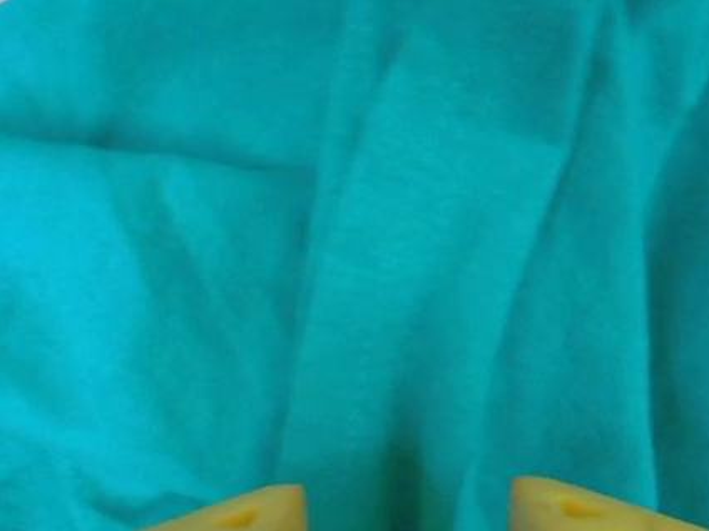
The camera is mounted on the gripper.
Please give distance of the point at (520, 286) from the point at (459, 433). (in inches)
1.1 in.
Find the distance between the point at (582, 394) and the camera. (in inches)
4.4 in.
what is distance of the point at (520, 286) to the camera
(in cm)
11.3 cm.
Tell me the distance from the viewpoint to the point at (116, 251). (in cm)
13.3 cm.
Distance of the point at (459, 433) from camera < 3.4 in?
No.
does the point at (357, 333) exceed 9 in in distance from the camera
No.
